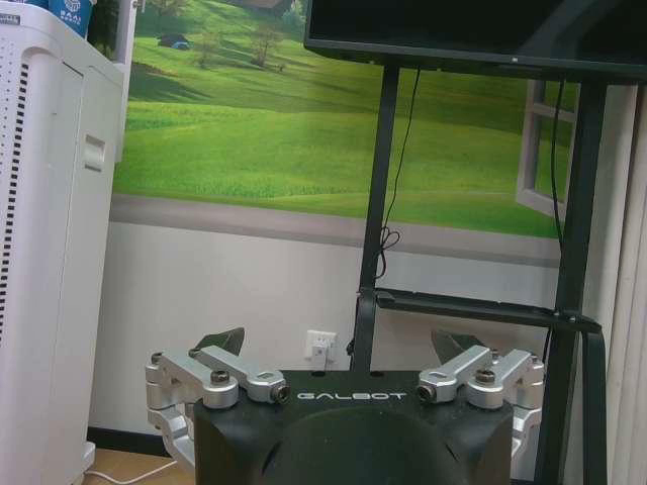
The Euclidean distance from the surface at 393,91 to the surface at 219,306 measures 769 millimetres.
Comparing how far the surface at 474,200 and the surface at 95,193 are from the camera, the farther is the surface at 474,200.
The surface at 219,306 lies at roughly 1169 millimetres from the camera.
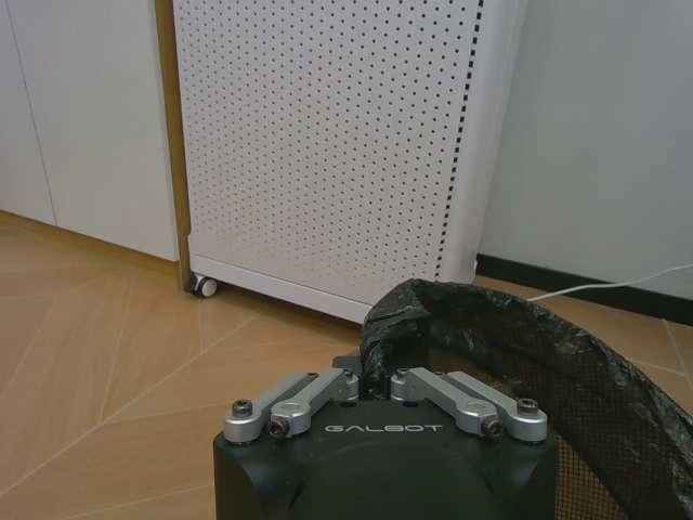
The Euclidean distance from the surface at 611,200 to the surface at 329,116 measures 691 millimetres.
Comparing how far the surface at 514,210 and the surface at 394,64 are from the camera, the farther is the surface at 514,210.
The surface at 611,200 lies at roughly 952 millimetres from the camera.
